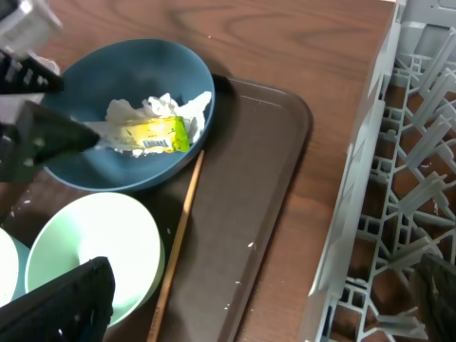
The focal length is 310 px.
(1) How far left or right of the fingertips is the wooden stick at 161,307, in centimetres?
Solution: 9.2 cm left
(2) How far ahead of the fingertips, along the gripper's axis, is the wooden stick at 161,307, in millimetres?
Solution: 135 mm
